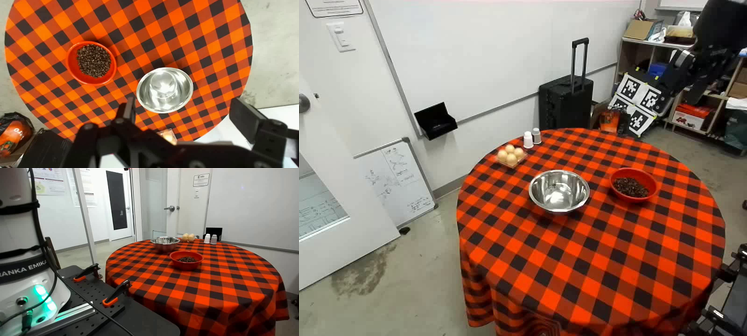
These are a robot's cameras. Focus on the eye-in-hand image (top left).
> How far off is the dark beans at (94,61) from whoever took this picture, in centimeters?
Close to 60.7 centimeters.
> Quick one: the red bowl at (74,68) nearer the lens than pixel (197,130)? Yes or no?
yes
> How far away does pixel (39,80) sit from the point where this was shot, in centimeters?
64.5 centimeters from the camera.
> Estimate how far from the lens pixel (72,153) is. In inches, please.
3.4 inches.
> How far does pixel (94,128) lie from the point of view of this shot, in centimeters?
The camera is 10.5 centimeters from pixel (94,128).
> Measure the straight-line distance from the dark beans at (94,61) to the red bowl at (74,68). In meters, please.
Roughly 0.075 meters.
